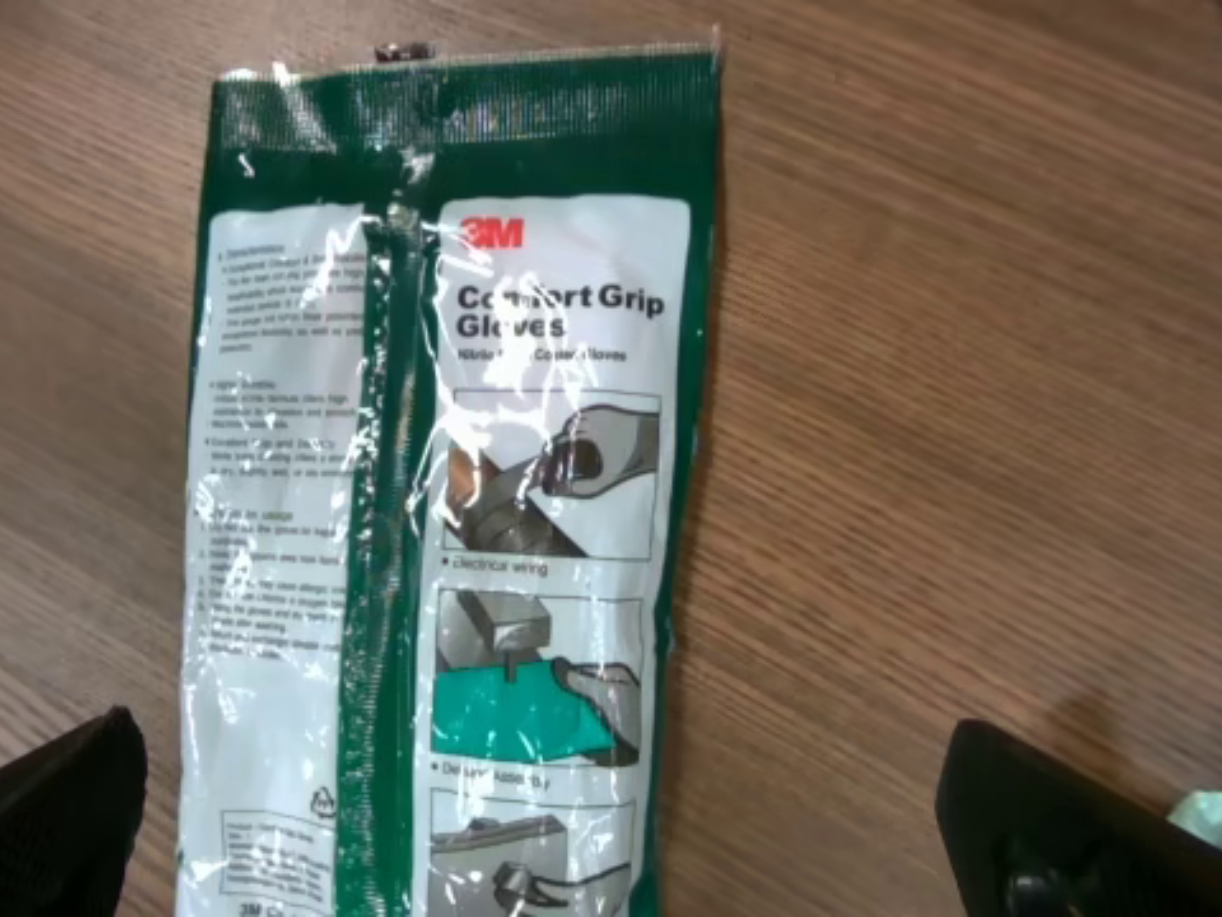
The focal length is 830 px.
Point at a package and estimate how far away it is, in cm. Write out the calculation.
Position in the image: (456, 212)
Edge pixels: (190, 473), (684, 488)
Span in pixels = √((684 - 190)² + (488 - 473)²) = 494 px
Real span ≈ 12.9 cm
Depth = focal length × real span / span in pixels = 830 × 12.9 / 494 = 21.7 cm
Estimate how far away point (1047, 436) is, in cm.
19.2
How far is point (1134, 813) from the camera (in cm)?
7.0
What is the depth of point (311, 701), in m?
0.204
